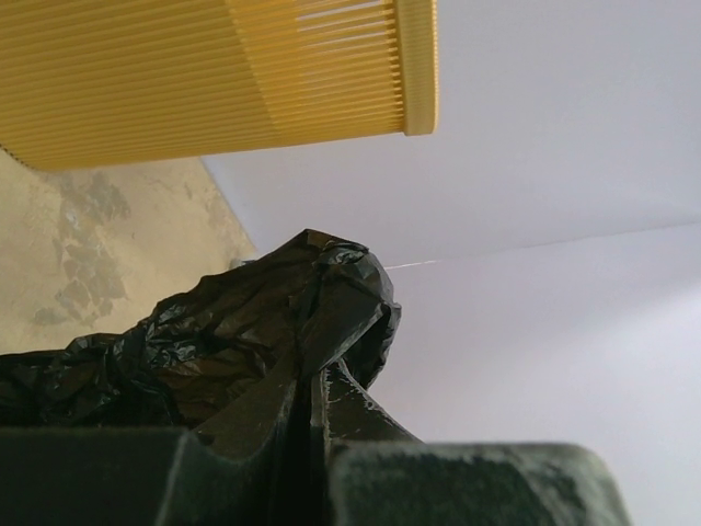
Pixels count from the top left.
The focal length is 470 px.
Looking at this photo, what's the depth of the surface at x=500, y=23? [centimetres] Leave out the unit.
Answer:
55.2
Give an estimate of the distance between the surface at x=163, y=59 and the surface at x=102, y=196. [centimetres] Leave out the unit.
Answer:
21.5
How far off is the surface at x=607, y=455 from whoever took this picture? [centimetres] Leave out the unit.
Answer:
74.7
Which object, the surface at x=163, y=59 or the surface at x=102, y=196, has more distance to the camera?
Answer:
surface at x=102, y=196
